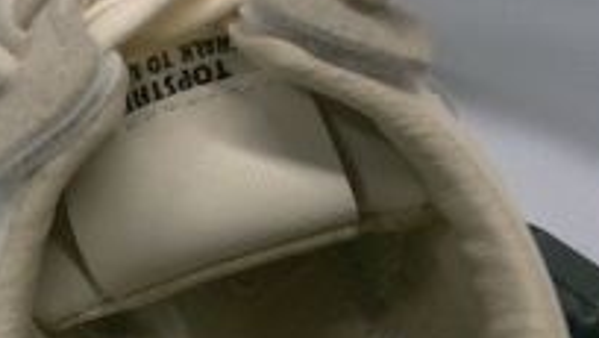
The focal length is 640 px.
**Question:** I'm trying to figure out if the surface at [594, 224] or the surface at [300, 195] is closer to the camera. Which? Answer in a sentence.
**Answer:** The surface at [300, 195] is closer to the camera.

**Question:** How far from the camera would you say the surface at [145, 95] is in centimetres? Tell me briefly.
**Answer:** 7.2 cm, roughly.

**Question:** what is distance of the surface at [474, 36] to the camera
Report lengths in centimetres. Tell me briefly.
**Answer:** Somewhere near 15.6 cm.

**Question:** Which has the larger distance to the camera, the surface at [585, 301] or the surface at [491, 98]? Answer in a sentence.
**Answer:** The surface at [491, 98] is more distant.

**Question:** Please compute the straight-line distance between the surface at [491, 98] and the surface at [162, 210]. Report lengths in centimetres. Tell me briefly.
**Answer:** Around 9.7 cm, point to point.

